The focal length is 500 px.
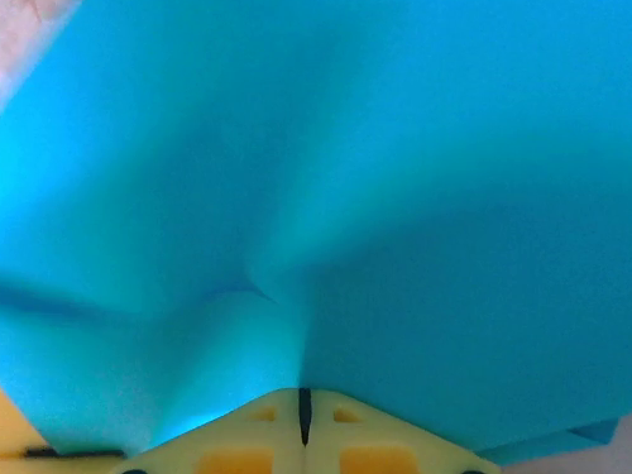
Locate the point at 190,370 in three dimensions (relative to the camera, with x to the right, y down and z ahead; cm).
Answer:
(-2.5, 2.7, 9.9)

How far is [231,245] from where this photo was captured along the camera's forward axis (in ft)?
0.31

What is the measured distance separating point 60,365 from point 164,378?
0.75 inches

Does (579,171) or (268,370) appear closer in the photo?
(579,171)

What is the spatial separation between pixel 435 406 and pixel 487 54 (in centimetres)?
5.2

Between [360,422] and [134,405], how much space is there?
42mm

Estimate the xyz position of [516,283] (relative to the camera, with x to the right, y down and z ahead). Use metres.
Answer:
(0.027, 0.006, 0.068)

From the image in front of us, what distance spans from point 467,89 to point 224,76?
4.4 cm

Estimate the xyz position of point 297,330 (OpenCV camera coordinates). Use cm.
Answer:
(-0.3, 1.7, 8.9)

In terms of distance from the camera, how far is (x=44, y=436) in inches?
3.11

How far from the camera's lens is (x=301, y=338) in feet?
0.29

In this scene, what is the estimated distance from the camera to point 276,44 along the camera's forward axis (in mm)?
80

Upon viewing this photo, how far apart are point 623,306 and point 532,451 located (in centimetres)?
2.5

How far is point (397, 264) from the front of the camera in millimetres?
77

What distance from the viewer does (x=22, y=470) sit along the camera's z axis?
0.07 meters

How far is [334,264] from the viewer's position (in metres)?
0.08

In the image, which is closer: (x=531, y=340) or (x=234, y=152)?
(x=531, y=340)

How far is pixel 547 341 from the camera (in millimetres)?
67

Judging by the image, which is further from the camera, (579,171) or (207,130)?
(207,130)

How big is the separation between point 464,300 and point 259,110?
46 mm

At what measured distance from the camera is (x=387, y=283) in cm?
7.8
